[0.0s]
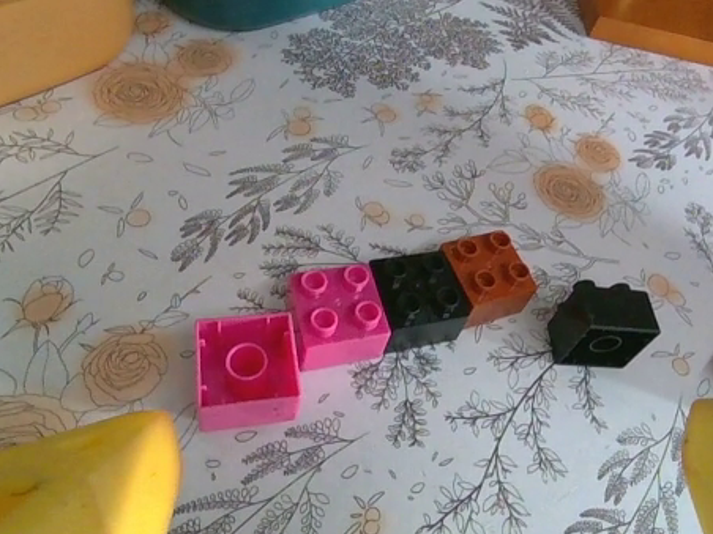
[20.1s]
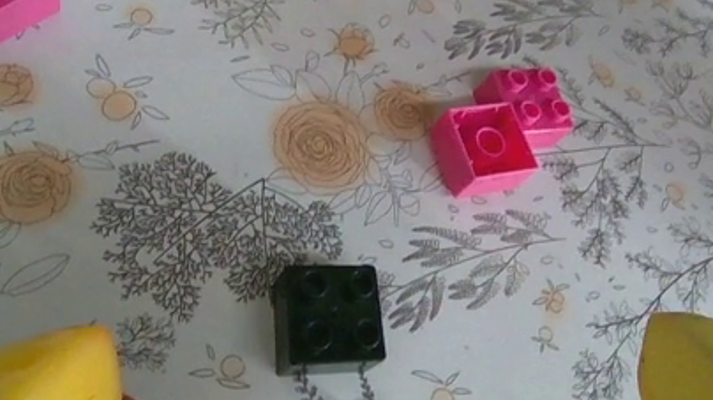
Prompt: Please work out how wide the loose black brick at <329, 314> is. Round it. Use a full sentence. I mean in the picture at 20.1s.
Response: The loose black brick at <329, 314> measures 3 centimeters across.

